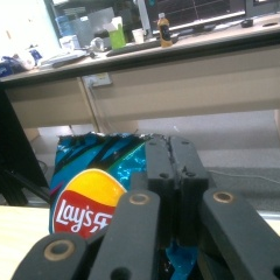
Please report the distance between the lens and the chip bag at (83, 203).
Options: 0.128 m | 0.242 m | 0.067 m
0.128 m

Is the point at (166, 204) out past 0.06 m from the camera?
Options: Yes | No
Yes

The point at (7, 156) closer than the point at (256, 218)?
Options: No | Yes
No

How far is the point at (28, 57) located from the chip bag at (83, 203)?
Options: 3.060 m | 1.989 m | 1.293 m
1.989 m

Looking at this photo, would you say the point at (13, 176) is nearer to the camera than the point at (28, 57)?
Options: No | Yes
Yes

